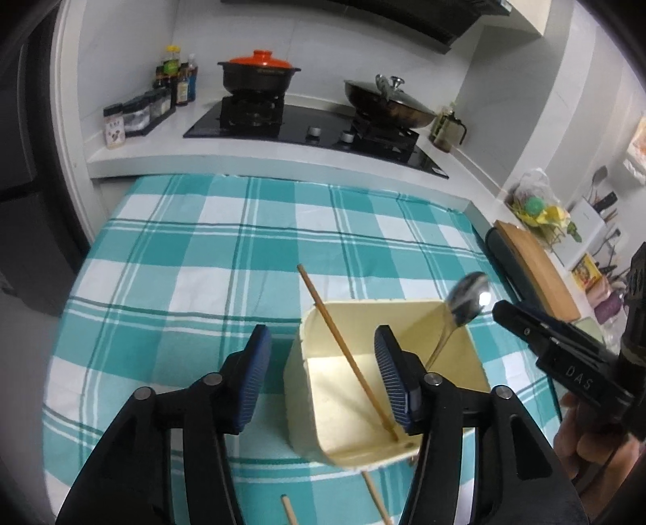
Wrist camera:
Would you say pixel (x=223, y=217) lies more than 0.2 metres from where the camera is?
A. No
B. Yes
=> B. Yes
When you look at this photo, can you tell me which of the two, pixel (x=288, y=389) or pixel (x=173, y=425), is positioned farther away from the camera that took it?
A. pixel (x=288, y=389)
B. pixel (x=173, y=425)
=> A. pixel (x=288, y=389)
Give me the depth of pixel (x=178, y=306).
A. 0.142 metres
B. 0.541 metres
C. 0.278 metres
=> C. 0.278 metres
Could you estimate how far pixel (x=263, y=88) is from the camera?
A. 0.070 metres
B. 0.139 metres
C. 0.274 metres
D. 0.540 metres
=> D. 0.540 metres
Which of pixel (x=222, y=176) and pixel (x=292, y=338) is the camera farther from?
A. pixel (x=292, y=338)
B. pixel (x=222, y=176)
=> B. pixel (x=222, y=176)
